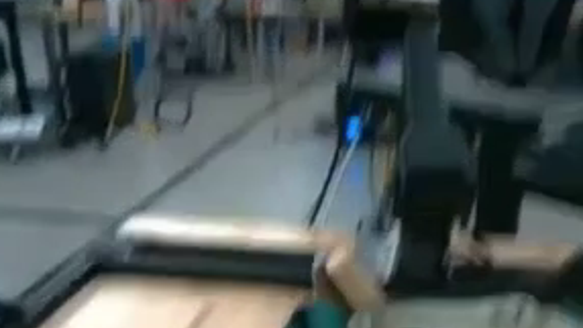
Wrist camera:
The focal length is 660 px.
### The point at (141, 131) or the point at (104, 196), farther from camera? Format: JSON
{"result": "point at (141, 131)"}

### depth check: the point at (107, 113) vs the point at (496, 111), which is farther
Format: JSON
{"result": "point at (107, 113)"}

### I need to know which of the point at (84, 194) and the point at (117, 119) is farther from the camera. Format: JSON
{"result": "point at (117, 119)"}

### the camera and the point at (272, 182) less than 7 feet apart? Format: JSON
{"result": false}

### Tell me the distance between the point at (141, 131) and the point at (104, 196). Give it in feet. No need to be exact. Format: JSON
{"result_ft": 5}

